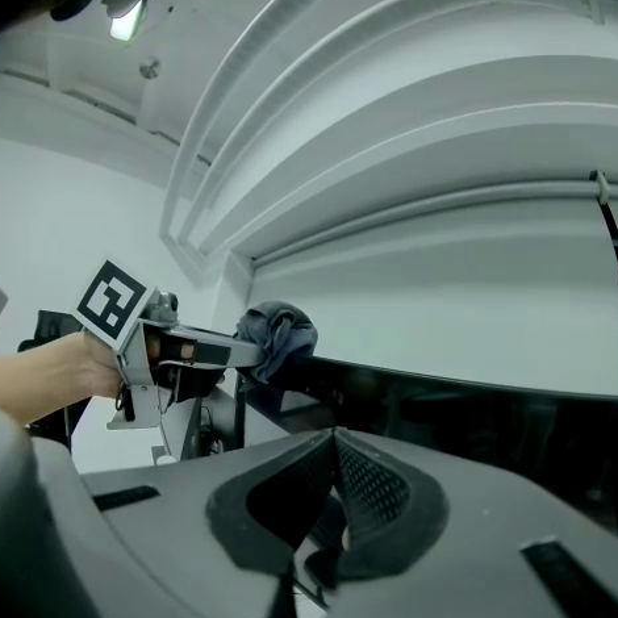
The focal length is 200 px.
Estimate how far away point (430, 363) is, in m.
0.513
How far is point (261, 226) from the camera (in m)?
0.920
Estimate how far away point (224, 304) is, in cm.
120.7
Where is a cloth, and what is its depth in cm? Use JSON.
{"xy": [280, 334], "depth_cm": 22.4}
